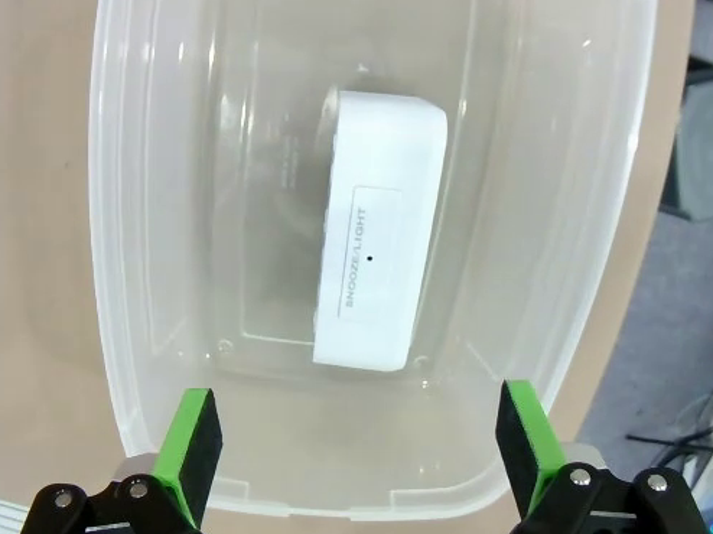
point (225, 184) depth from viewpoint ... 29.3 cm
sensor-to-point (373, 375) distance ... 34.8 cm
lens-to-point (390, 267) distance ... 23.7 cm
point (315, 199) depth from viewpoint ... 29.9 cm
